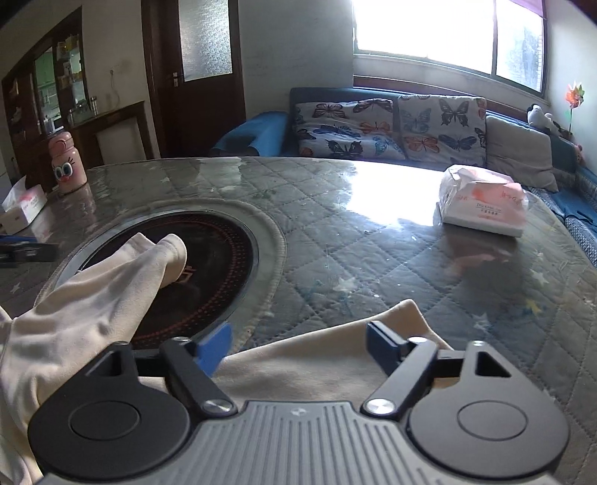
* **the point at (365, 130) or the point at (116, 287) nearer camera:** The point at (116, 287)
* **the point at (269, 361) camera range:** 178 millimeters
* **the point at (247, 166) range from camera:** 479 millimeters
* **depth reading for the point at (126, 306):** 188 millimeters
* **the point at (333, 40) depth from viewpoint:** 1424 millimeters
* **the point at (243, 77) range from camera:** 1657 millimeters
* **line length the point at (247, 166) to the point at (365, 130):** 1285 millimeters
